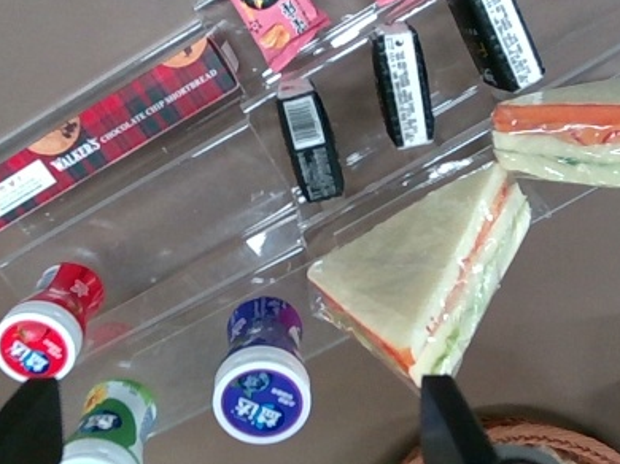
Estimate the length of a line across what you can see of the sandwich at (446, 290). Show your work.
Actual span ≈ 8.6 cm
Endpoints: (400, 212), (473, 335)
Span in pixels = √((473 − 400)² + (335 − 212)²) = 143 px
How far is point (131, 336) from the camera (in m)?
0.423
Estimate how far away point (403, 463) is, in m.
0.625
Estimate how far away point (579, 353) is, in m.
0.595
